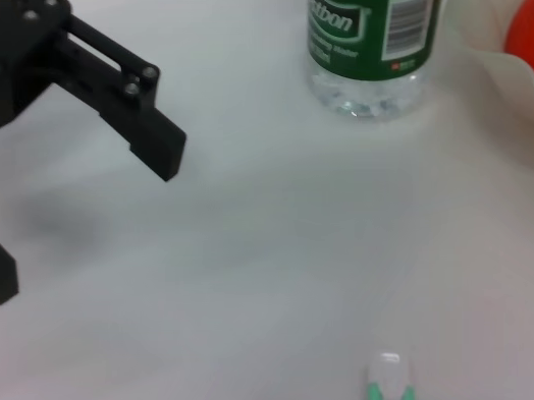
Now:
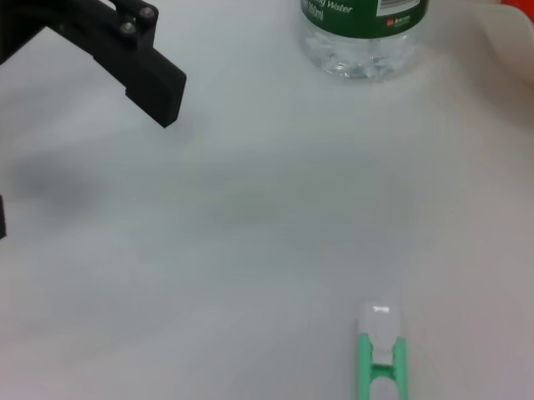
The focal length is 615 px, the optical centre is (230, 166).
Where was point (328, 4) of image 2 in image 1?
[335, 48]
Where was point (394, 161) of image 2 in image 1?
[401, 202]
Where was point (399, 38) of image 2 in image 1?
[405, 79]
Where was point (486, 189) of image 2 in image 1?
[492, 231]
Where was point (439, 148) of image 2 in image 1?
[445, 188]
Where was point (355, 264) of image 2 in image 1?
[363, 308]
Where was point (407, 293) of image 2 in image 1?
[415, 339]
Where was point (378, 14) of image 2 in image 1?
[383, 58]
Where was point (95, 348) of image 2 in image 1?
[108, 395]
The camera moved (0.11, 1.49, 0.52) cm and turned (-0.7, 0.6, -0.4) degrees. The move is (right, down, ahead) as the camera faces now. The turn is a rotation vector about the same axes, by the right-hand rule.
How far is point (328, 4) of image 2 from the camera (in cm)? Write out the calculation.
In image 1: (335, 48)
Lens distortion: small
Corrected for the turn = (335, 48) rotated by (0.7, -0.6, 0.4) degrees = (329, 41)
Parallax in y = 41 - 4 = 37 px
Pixels from centre = 41 - 166 = -125 px
Depth = (focal length * move down - pixels from centre * move ahead) / parallax = (615 * 1.49 - (-125) * 0.52) / 37 = (916.35 - (-65)) / 37 = 981.35 / 37 = 26.5 cm
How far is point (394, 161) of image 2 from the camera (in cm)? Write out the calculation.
In image 1: (401, 202)
Lens distortion: small
Corrected for the turn = (401, 202) rotated by (0.7, -0.6, 0.4) degrees = (394, 196)
Parallax in y = 196 - 161 = 35 px
Pixels from centre = 196 - 166 = 30 px
Depth = (focal length * move down - pixels from centre * move ahead) / parallax = (615 * 1.49 - 30 * 0.52) / 35 = (916.35 - 15.6) / 35 = 900.75 / 35 = 25.7 cm
